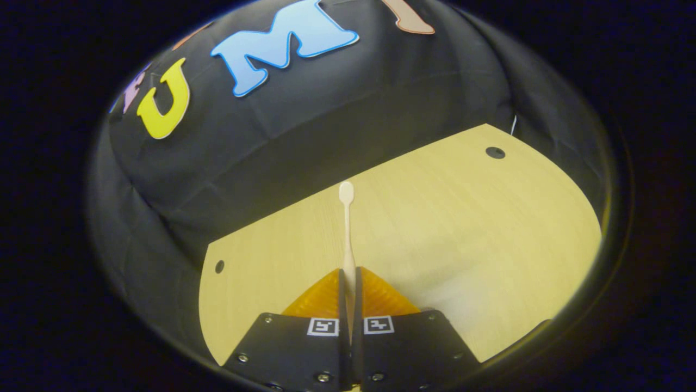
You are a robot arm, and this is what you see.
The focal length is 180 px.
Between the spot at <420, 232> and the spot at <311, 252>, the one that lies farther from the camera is the spot at <311, 252>.
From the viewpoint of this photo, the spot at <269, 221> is 0.49 m away.
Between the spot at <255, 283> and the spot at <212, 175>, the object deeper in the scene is the spot at <212, 175>.
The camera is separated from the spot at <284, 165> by 0.46 m.
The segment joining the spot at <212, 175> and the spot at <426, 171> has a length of 0.63 m.
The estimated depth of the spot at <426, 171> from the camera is 0.39 m.
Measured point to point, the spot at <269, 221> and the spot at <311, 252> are 0.22 m apart.
